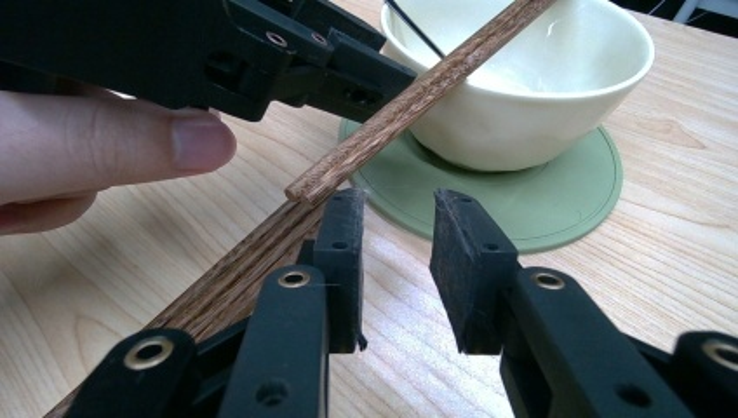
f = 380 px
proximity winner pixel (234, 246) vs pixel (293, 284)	pixel (293, 284)
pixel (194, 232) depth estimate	18.2cm
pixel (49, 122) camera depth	9.0cm
